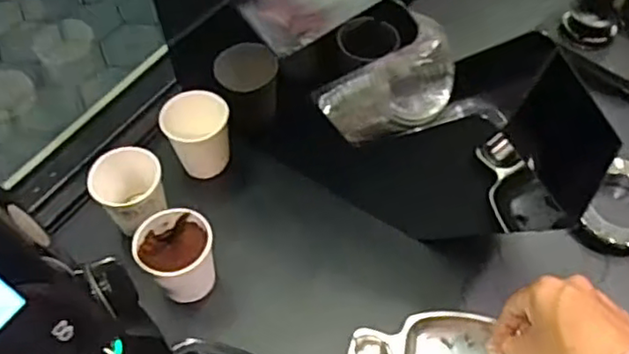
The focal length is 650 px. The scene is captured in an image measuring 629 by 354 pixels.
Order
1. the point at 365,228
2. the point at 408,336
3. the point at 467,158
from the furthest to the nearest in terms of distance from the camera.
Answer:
the point at 467,158 → the point at 365,228 → the point at 408,336

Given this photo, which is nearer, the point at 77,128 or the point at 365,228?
the point at 365,228

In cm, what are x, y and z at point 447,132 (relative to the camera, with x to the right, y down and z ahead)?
(15.1, -5.1, 73.5)

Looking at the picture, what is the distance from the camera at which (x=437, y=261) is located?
2.112 ft

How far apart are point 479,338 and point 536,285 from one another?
0.378ft

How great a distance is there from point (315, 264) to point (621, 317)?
0.935ft

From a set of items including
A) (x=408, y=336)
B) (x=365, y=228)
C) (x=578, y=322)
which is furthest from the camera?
(x=365, y=228)

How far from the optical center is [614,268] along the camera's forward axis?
0.64 metres

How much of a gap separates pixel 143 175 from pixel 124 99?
0.14 m

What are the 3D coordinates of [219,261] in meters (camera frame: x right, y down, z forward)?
(-0.099, 0.088, 0.674)

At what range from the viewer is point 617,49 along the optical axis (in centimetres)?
76.9

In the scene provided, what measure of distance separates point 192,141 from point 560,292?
0.38 metres

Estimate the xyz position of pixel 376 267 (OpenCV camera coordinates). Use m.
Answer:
(0.061, 0.089, 0.637)

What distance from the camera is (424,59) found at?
0.56 metres

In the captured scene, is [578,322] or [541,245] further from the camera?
[541,245]

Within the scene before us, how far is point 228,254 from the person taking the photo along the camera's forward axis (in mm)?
681

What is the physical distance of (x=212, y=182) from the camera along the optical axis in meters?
0.71

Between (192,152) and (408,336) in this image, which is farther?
(192,152)

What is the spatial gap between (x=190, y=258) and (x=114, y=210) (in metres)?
0.10

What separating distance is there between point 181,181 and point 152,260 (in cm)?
14.1

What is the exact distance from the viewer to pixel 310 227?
65.6 cm

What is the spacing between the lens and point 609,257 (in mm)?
648

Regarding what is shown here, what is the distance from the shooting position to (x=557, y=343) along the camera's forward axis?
18.39 inches
